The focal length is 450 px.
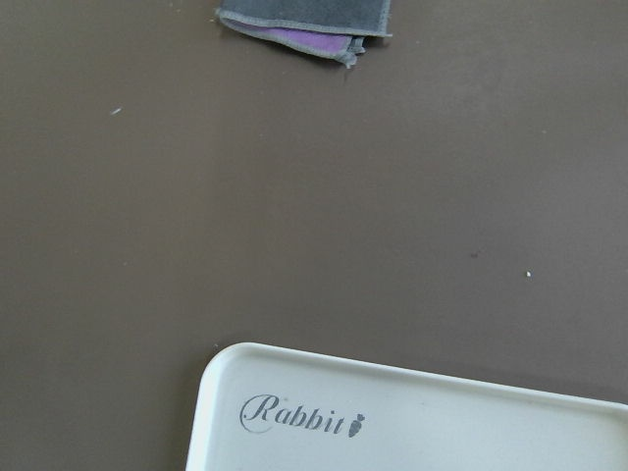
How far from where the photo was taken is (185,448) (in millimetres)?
329

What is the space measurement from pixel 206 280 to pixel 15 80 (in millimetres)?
247

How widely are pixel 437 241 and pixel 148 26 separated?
0.963ft

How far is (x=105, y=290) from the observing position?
353mm

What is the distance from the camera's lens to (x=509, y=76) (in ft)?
1.089

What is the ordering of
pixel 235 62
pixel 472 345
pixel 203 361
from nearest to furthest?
pixel 472 345 → pixel 203 361 → pixel 235 62

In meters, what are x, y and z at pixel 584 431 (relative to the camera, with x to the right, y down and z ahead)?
(0.175, 0.128, 0.293)

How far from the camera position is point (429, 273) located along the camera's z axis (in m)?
0.322

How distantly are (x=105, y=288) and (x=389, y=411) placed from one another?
23.2 cm

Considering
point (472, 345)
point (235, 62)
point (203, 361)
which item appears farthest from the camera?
point (235, 62)

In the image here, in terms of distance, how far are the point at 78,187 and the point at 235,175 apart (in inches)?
5.14

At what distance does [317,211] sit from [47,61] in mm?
270

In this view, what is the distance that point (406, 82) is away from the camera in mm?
342

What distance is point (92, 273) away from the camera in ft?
1.169

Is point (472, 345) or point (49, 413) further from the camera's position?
point (49, 413)

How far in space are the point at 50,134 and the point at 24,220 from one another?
0.074 metres

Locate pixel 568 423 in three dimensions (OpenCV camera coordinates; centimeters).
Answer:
(16.5, 12.4, 29.5)

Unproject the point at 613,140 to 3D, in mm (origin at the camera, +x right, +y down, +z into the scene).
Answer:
(209, -65, 316)

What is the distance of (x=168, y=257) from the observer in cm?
35.0

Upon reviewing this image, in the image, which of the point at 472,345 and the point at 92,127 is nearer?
the point at 472,345

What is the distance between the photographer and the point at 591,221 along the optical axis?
311 millimetres

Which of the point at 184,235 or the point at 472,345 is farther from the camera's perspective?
the point at 184,235

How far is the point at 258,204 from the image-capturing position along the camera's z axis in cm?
34.5
